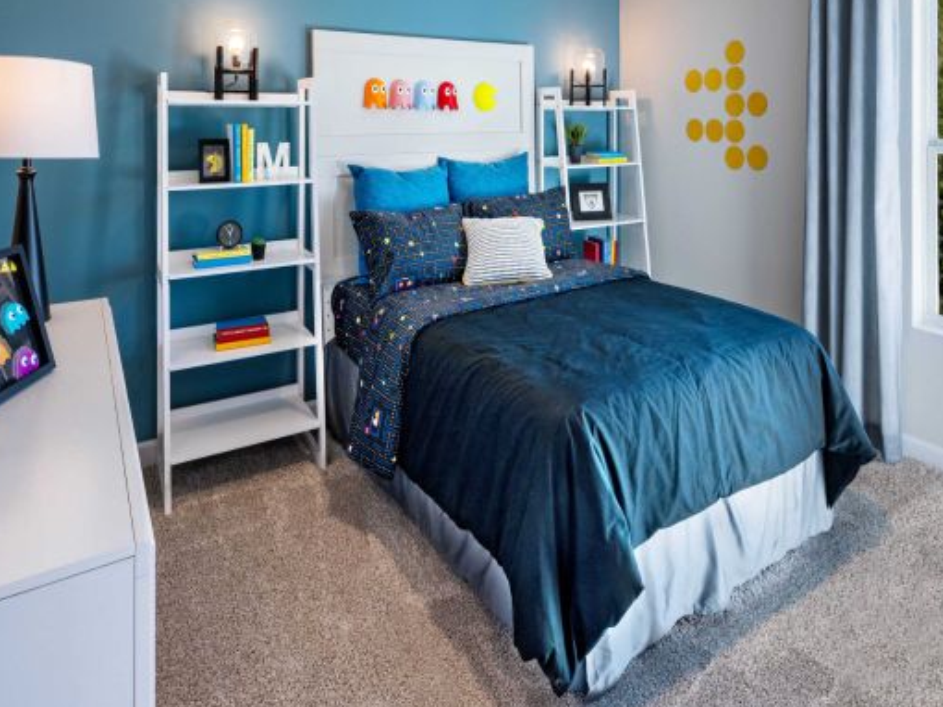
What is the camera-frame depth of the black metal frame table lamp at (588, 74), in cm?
448.6
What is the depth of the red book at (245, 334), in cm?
307.0
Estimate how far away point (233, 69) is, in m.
3.242
